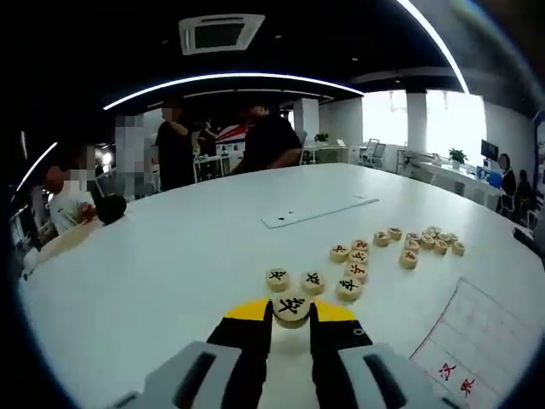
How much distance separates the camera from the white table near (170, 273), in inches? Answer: around 8.3 in
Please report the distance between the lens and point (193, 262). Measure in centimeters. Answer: around 23.3 cm
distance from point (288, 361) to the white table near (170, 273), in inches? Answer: around 7.7 in
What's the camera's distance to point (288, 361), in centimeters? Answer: around 11.0 cm
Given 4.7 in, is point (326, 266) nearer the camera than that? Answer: no
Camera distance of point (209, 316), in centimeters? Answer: around 15.1 cm
